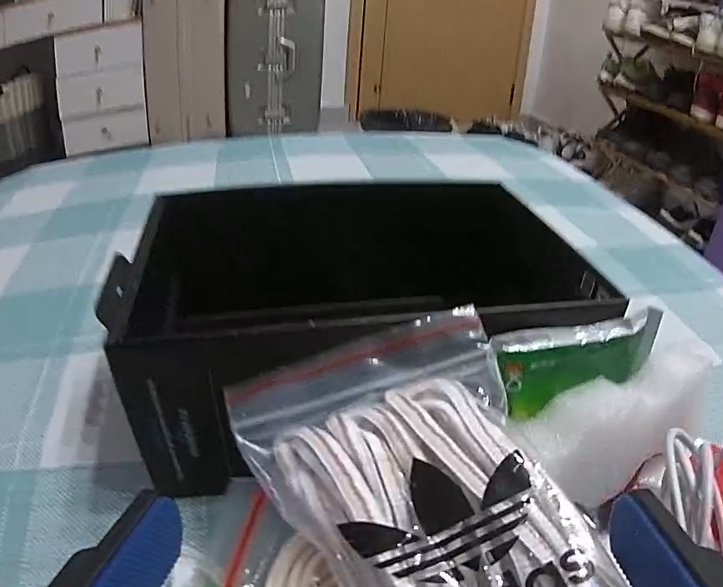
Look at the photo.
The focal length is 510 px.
Q1. Using depth, how far is the surface at (629,1) from the surface at (234,50), in cm?
A1. I get 136.9 cm.

Q2. Depth of the black box at pixel (167,392) from the viewer, in cm?
A2. 14.4 cm, roughly.

